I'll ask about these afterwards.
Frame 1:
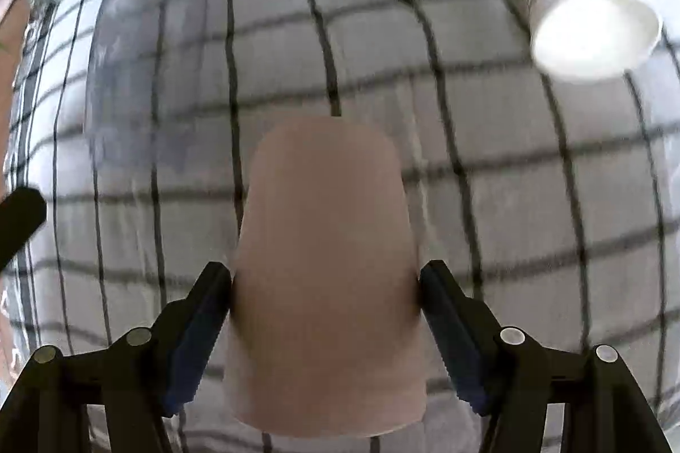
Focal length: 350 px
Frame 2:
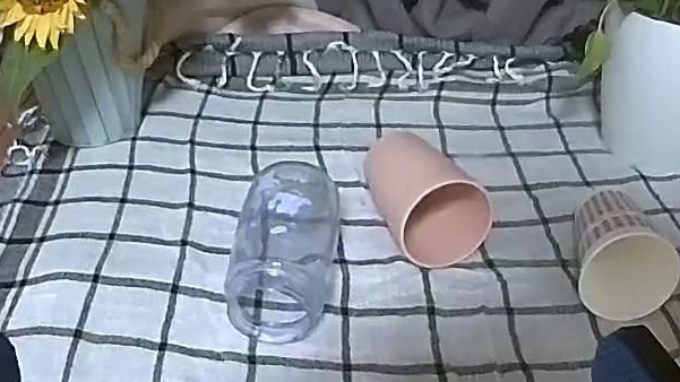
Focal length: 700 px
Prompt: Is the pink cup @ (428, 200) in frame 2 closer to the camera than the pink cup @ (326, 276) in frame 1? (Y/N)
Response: N.

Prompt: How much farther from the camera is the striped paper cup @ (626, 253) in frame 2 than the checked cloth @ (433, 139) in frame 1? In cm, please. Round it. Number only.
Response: 27

